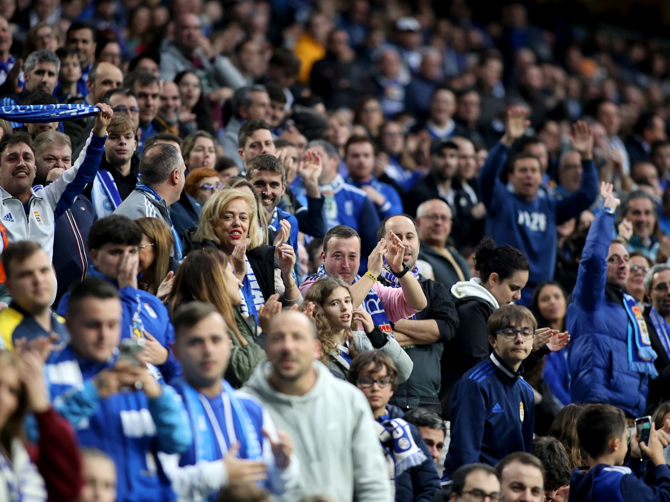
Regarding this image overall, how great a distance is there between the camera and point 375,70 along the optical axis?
2918cm

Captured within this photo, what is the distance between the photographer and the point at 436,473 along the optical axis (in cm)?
1048

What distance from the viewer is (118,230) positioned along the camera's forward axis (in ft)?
33.2

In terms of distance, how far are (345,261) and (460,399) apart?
1741 millimetres

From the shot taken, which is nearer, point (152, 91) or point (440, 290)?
point (440, 290)

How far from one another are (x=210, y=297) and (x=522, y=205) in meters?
9.16

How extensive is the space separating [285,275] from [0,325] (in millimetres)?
3967

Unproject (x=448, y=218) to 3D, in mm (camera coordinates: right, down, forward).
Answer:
(968, -279, 16746)

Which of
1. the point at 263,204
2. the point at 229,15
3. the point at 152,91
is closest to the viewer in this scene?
the point at 263,204

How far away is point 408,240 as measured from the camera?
45.7 feet

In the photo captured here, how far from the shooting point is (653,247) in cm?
2014

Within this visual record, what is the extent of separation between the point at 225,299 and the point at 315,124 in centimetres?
1052

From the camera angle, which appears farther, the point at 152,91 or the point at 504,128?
the point at 504,128

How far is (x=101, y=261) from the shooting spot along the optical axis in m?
10.2

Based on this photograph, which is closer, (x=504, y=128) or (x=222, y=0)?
(x=504, y=128)

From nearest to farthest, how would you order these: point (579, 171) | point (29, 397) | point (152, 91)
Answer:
point (29, 397), point (152, 91), point (579, 171)

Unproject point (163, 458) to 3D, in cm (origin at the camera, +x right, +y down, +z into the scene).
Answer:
(-71, 85, 810)

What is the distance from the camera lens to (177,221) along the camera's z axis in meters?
14.1

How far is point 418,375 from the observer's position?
12.8 meters

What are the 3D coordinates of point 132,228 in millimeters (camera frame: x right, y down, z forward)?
(-1055, -119, 10239)

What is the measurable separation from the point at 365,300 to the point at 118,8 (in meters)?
14.4

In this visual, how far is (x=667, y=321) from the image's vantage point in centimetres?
1671

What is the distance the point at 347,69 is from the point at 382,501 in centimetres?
1906
